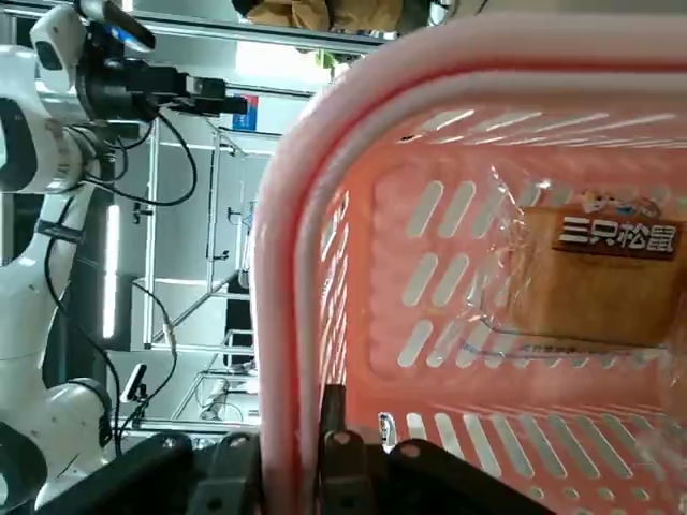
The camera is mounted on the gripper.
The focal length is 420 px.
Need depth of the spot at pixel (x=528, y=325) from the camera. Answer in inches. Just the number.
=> 10.1
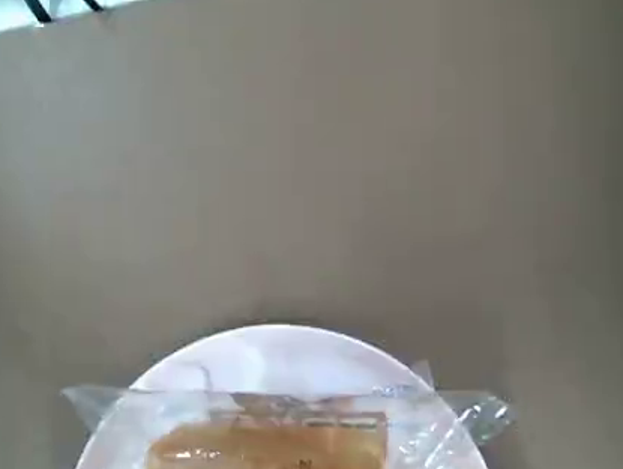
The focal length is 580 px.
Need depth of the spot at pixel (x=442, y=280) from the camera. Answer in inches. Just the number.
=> 10.5
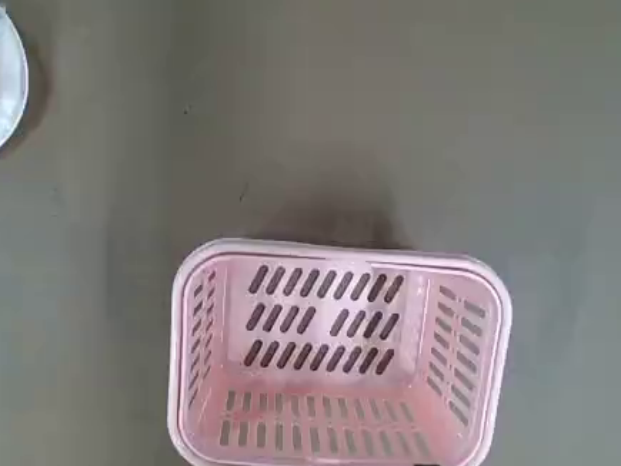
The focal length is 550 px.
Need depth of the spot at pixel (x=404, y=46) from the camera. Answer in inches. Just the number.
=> 22.5
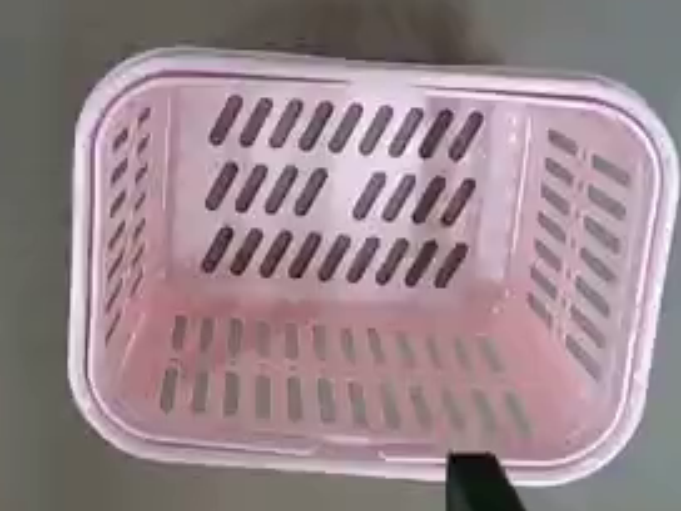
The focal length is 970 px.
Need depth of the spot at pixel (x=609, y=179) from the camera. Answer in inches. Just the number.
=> 19.8
